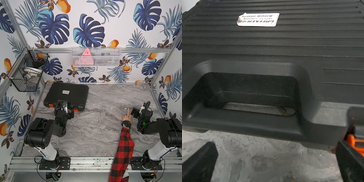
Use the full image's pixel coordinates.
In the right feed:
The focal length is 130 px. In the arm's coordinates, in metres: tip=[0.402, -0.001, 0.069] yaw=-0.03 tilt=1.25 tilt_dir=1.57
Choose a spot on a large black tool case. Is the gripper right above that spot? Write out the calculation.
Large black tool case: pixel (274, 48)
Where the gripper would land: (280, 167)
Gap right in the image: about -0.001 m
Gap up in the image: about 0.093 m
Image right, in the arm's axes = (cos(yaw), sin(yaw)) = (cos(-0.03), sin(-0.03)) = (1.000, -0.030)
Image up, in the arm's axes = (-sin(yaw), cos(yaw)) = (0.030, 1.000)
Move = gap right * image right + gap up * image up = -0.001 * (1.000, -0.030) + 0.093 * (0.030, 1.000) = (0.002, 0.093) m
Goal = tip + move = (0.402, -0.001) + (0.002, 0.093) = (0.404, 0.092) m
Distance to move = sqrt(0.002^2 + 0.093^2) = 0.093 m
Lined up (within 0.02 m)? 0.093 >= 0.02, so no
